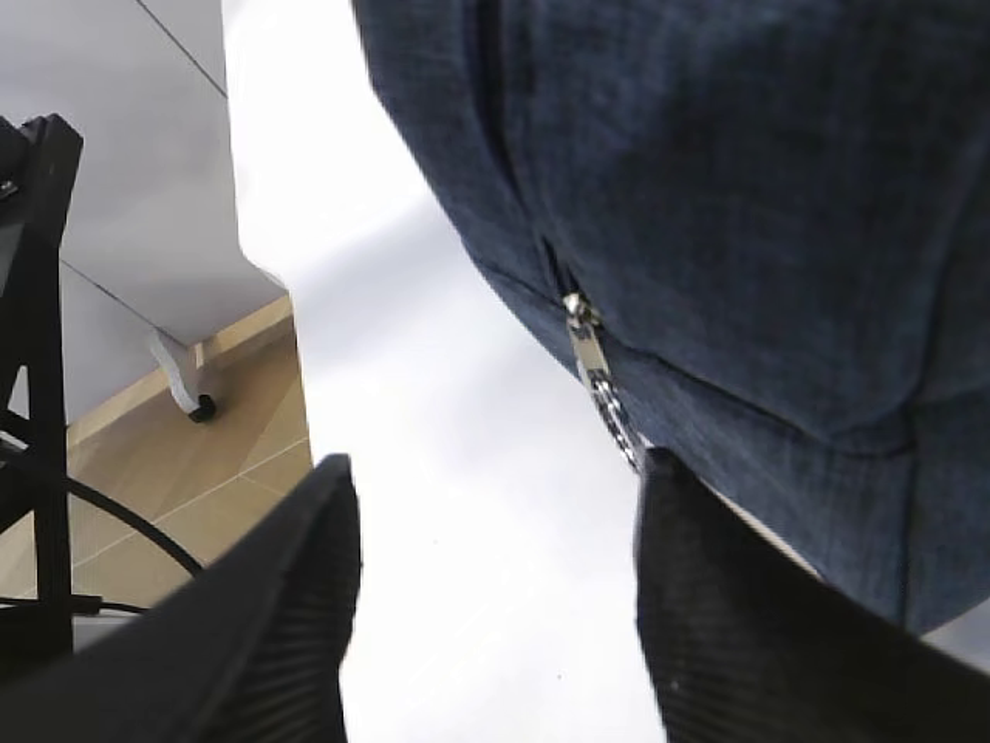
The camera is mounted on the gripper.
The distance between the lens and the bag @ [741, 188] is 75 millimetres.
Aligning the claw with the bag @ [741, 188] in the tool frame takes 24 millimetres right and 56 millimetres up.
